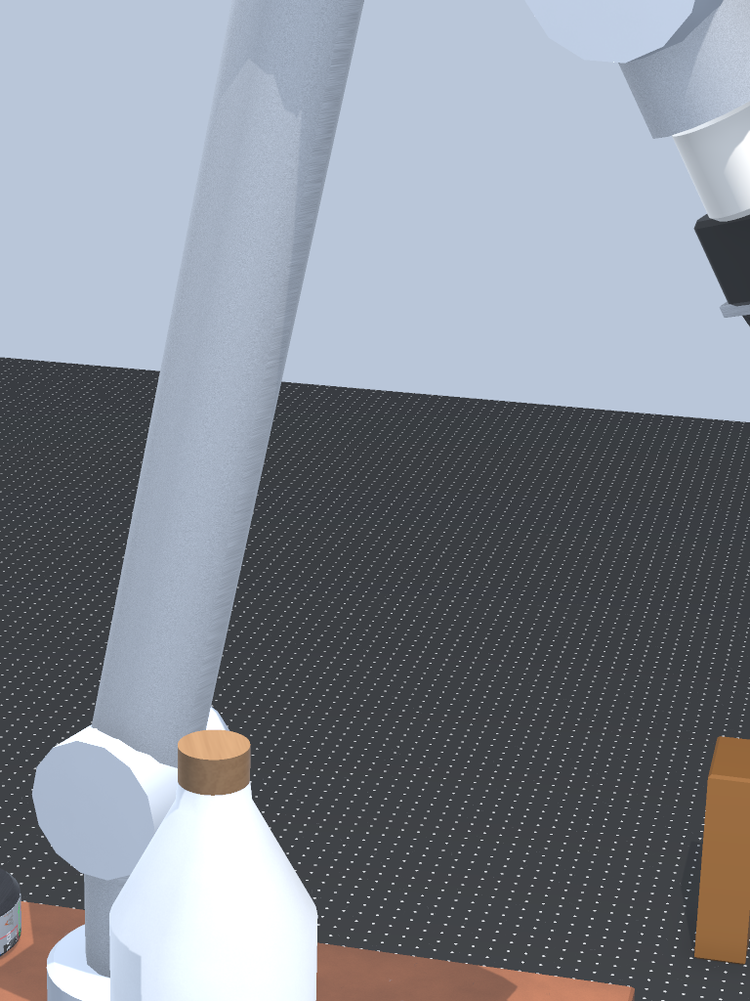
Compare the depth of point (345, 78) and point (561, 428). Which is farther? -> point (561, 428)
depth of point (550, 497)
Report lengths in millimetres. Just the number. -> 4981
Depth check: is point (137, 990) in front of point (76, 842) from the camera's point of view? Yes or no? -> yes
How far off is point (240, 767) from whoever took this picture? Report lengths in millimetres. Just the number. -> 937
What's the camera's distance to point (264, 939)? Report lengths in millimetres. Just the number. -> 936
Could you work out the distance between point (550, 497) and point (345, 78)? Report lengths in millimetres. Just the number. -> 3887
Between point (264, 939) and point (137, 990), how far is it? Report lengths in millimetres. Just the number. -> 58
